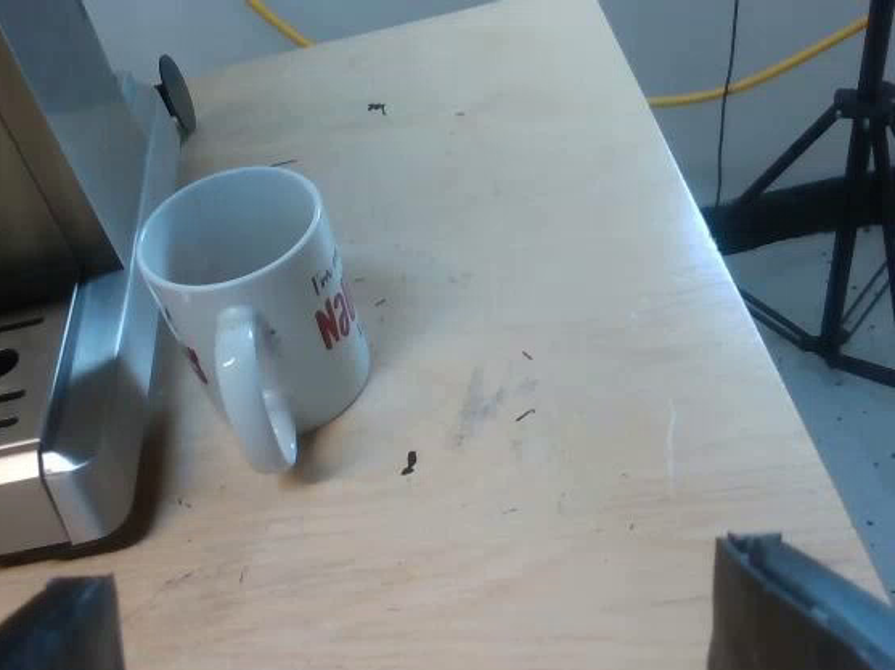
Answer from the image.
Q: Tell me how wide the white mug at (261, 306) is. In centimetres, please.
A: 7.8 centimetres
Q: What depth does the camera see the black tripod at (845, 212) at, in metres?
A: 1.296 metres
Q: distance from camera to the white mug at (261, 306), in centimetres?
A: 39.6 centimetres
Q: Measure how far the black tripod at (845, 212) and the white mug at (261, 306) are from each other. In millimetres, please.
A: 1127 millimetres
